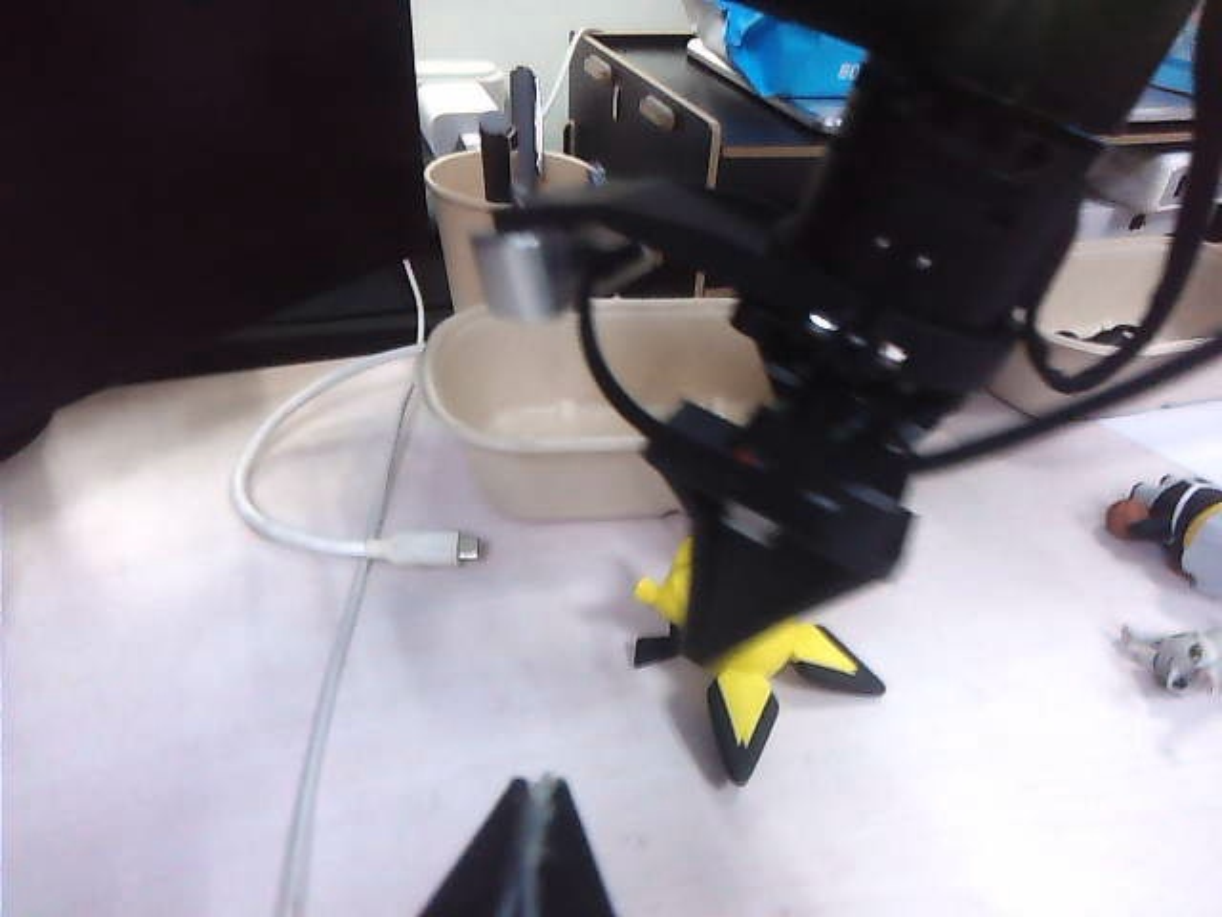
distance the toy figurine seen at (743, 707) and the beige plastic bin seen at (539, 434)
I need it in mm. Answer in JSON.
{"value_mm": 167}
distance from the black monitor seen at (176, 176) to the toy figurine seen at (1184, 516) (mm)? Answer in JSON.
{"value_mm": 373}
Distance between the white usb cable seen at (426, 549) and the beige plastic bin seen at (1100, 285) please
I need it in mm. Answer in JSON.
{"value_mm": 394}
